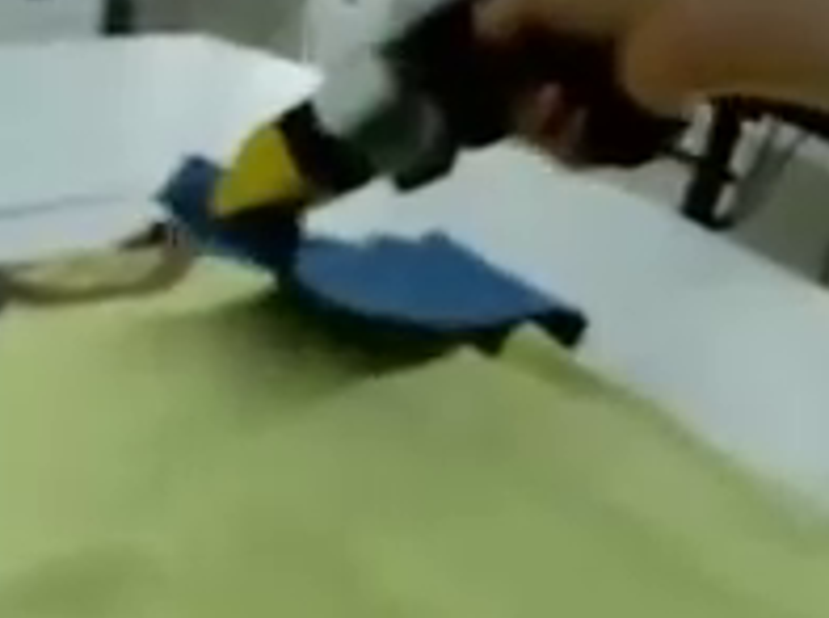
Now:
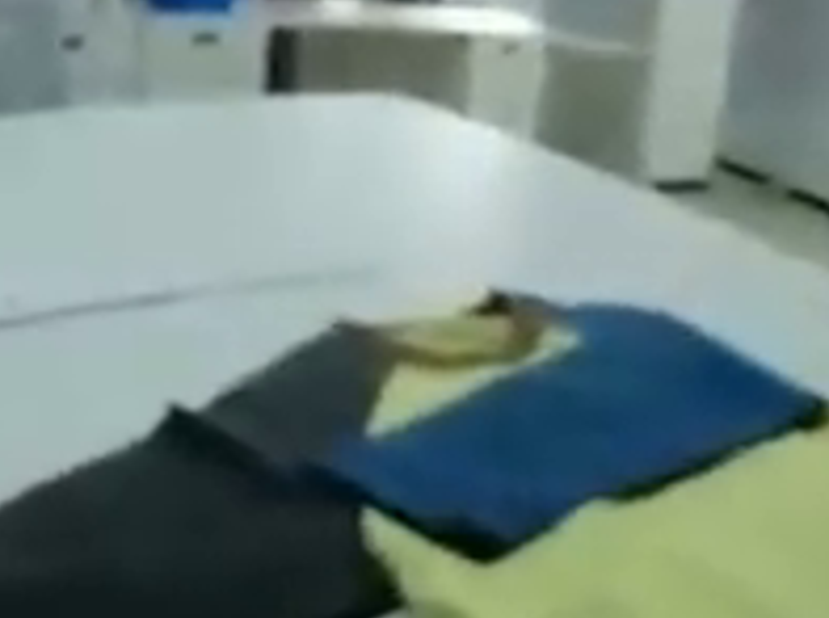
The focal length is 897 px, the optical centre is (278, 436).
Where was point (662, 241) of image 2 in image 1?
hidden
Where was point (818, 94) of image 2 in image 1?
hidden
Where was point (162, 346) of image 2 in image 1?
out of view
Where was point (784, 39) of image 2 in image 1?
out of view
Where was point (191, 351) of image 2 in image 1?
out of view
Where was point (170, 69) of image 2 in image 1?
out of view
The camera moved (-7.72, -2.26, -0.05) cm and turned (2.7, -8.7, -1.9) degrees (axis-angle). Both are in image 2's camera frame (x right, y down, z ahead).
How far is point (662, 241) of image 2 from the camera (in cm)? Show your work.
Same point in image 1: hidden, so can't triangulate
Depth by eye ≈ 72.8 cm
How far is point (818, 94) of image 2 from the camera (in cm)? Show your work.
Same point in image 1: hidden, so can't triangulate
Depth by eye ≈ 398.1 cm
